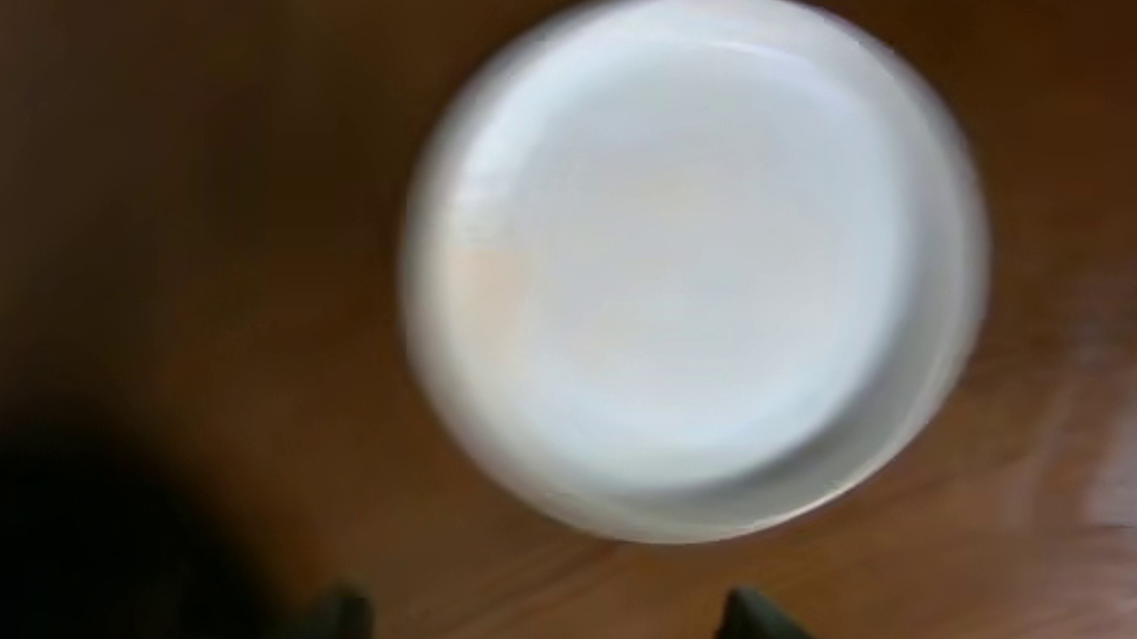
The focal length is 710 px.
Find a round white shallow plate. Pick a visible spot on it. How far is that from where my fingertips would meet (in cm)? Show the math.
Where the fingertips would meet: pixel (537, 619), depth: about 9.5 cm
Round white shallow plate: pixel (692, 266), depth: about 26.5 cm
Forward = object depth - fingertip depth = 26.5 - 9.5 = 17.0 cm
Right of the fingertips: about 5.8 cm
Down from the fingertips: about -7.0 cm
Total distance = sqrt(forward^2 + right^2 + down^2) = sqrt(17.0^2 + 5.8^2 + (-7.0)^2) = 19.3 cm
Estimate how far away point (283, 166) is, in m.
0.319
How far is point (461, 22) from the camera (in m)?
0.286
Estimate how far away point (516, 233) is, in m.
0.281
